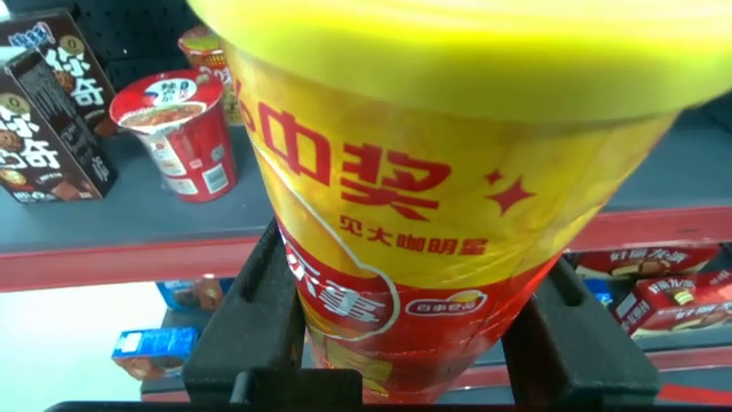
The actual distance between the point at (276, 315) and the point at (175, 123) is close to 28cm.
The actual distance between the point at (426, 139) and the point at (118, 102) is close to 38cm.
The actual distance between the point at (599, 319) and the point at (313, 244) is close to 6cm.
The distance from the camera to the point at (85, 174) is 38cm.
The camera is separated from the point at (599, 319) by 8cm.
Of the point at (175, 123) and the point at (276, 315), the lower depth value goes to the point at (276, 315).
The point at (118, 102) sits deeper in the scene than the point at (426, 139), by 29cm.
